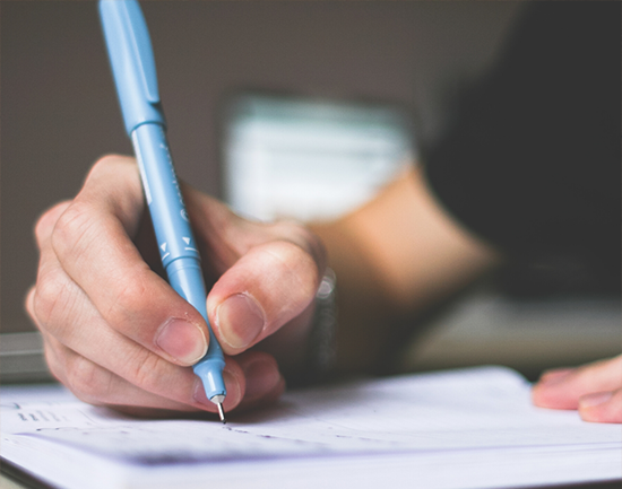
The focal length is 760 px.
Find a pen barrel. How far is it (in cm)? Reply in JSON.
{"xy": [176, 239], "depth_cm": 22.2}
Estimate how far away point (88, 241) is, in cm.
21.6
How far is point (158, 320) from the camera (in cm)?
20.5
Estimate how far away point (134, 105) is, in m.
0.245
